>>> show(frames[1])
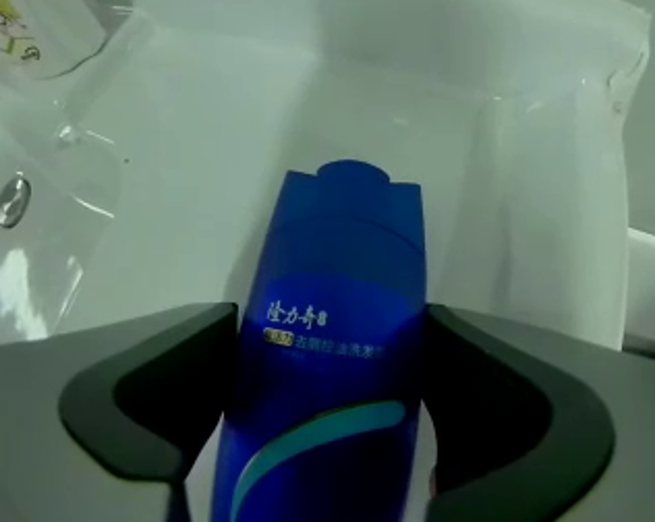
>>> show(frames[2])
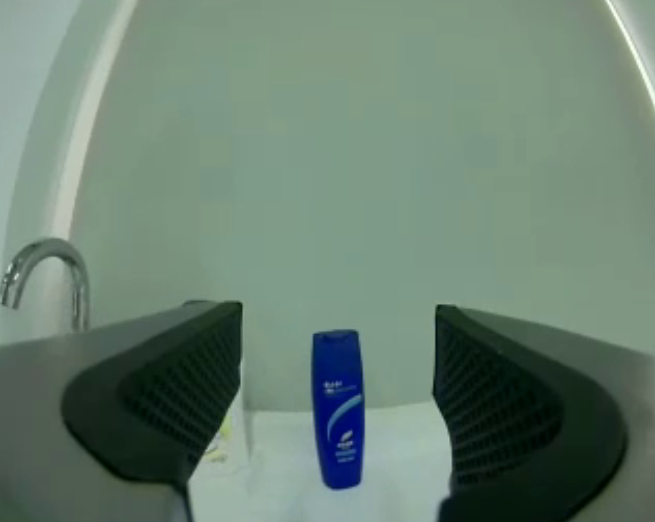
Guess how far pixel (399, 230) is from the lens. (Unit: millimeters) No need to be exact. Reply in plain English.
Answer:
Seen from the camera, pixel (399, 230) lies at a depth of 550 millimetres.
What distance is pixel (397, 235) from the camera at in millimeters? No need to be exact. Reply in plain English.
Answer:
From the viewpoint of this photo, pixel (397, 235) is 550 millimetres away.
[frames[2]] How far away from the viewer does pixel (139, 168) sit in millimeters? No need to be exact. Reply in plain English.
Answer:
Pixel (139, 168) lies at roughly 575 millimetres from the camera.
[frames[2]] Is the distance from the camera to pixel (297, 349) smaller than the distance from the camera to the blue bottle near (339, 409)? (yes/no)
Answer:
no
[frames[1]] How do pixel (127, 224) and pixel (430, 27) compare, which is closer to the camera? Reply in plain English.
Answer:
Checking pixel (127, 224) against pixel (430, 27), the one with less depth is pixel (430, 27).
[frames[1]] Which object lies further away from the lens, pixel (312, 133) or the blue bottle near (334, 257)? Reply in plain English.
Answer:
Between pixel (312, 133) and the blue bottle near (334, 257), the more distant from the lens is pixel (312, 133).
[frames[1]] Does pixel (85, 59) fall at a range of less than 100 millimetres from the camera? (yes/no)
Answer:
no
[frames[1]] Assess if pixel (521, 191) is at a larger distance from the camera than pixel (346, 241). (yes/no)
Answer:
yes
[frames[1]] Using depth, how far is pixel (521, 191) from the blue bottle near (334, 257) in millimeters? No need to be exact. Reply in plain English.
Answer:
The Euclidean distance from pixel (521, 191) to the blue bottle near (334, 257) measures 85 millimetres.
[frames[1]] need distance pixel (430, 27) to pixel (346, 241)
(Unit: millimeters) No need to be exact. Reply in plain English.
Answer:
The direct distance between pixel (430, 27) and pixel (346, 241) works out to 96 millimetres.
